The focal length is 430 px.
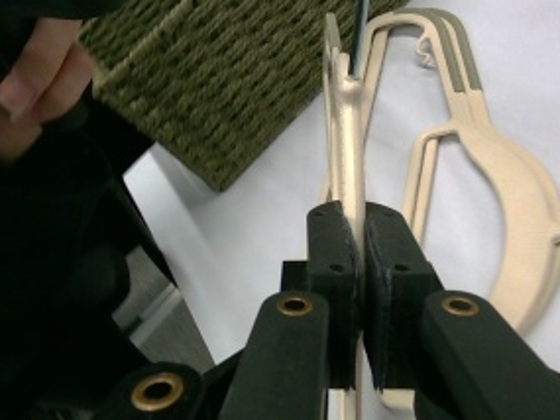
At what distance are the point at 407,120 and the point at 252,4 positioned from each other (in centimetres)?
13.4

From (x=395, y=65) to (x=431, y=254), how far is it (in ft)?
0.540

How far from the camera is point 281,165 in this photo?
1.071 ft

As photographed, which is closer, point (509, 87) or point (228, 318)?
point (509, 87)

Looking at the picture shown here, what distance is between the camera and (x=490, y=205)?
202mm

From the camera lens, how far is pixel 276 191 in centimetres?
31.3

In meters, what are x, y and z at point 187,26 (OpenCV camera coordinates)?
(-0.060, -0.121, 0.287)

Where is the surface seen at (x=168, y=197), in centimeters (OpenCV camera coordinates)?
(-10.3, -1.2, 40.8)

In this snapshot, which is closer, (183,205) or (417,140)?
(417,140)

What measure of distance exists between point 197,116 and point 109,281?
6.49 inches

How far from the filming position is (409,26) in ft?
1.067

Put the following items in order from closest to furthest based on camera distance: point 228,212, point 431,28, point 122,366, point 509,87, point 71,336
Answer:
point 509,87 < point 431,28 < point 228,212 < point 71,336 < point 122,366

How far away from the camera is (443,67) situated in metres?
0.266

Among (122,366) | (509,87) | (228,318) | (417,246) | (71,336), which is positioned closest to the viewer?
(417,246)

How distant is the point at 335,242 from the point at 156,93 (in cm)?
24.3

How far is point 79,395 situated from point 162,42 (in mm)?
324

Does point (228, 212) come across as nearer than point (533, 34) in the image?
No

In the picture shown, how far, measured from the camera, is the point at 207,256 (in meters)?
0.320

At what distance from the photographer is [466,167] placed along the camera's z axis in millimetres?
222

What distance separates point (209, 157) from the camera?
1.100 feet

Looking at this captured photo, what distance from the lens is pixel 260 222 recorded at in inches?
11.94

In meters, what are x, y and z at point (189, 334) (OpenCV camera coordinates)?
(-0.298, 0.417, 1.451)

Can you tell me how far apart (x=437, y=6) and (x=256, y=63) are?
0.147 meters
